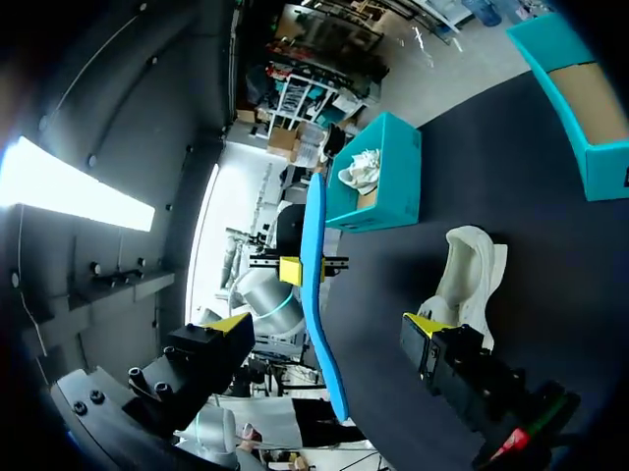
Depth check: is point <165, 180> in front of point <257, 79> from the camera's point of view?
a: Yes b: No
b
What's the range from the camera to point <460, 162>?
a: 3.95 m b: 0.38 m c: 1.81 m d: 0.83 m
b
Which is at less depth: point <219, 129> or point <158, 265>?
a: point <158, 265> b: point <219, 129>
a
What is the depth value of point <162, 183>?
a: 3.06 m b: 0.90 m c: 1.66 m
a
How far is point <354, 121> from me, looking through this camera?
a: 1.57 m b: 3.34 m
b
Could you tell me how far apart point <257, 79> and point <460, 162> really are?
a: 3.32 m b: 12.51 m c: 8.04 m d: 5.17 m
a
